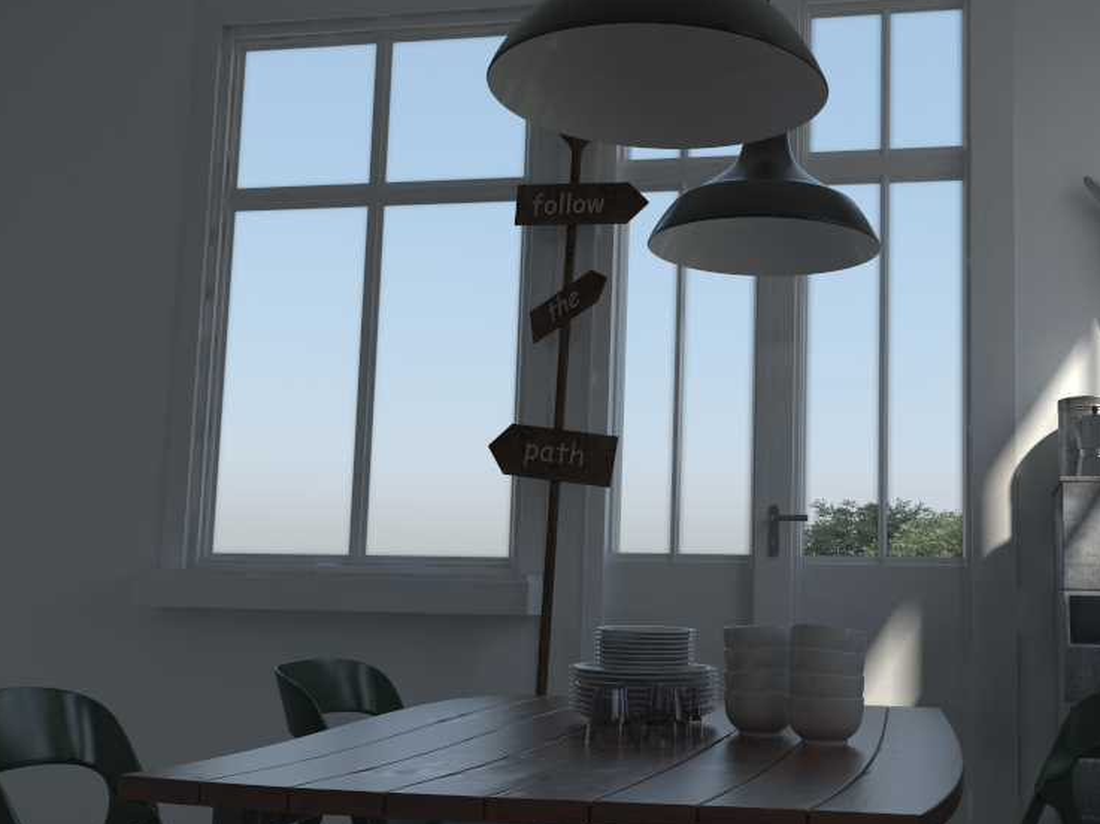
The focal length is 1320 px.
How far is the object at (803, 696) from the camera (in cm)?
247.6
